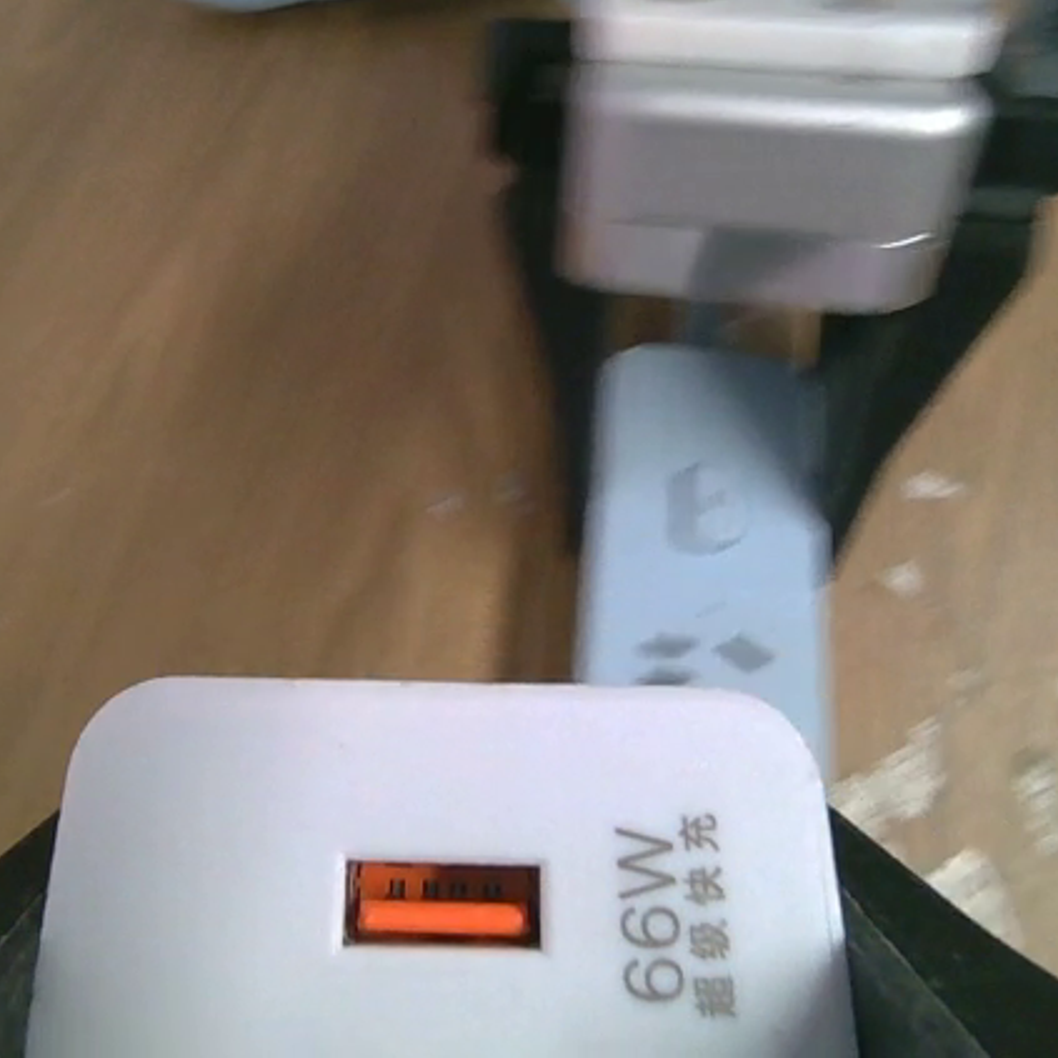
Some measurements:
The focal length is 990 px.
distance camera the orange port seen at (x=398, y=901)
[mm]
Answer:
70
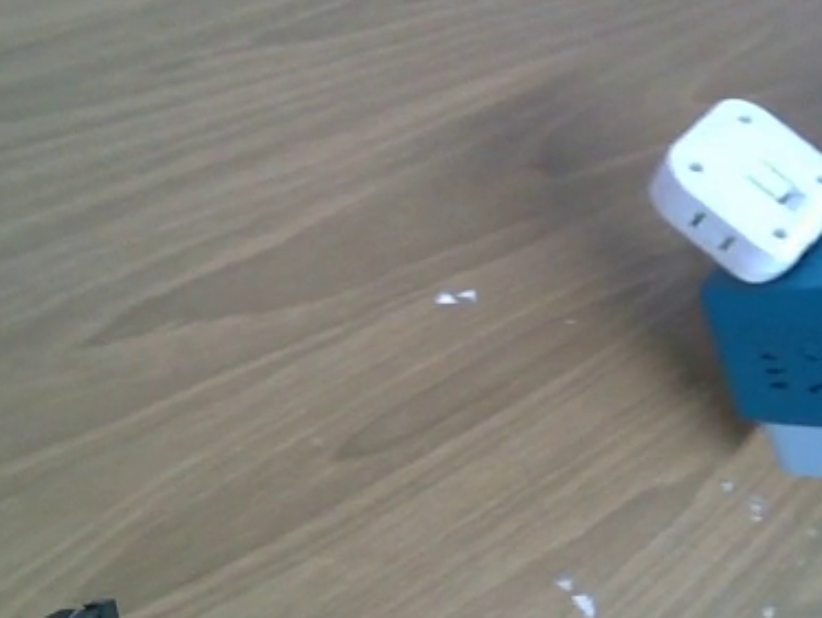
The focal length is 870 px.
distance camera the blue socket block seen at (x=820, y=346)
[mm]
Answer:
292
